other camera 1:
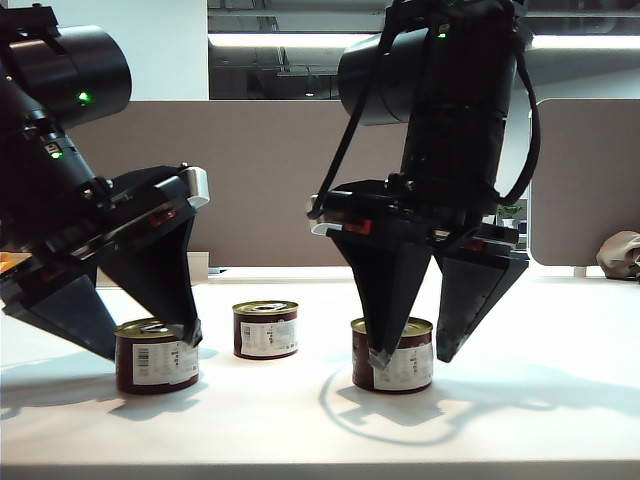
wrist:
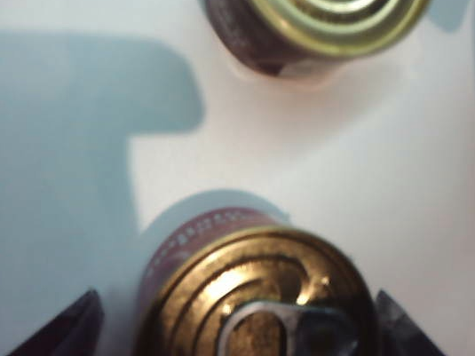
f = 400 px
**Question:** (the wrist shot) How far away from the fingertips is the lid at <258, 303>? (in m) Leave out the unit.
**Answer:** 0.010

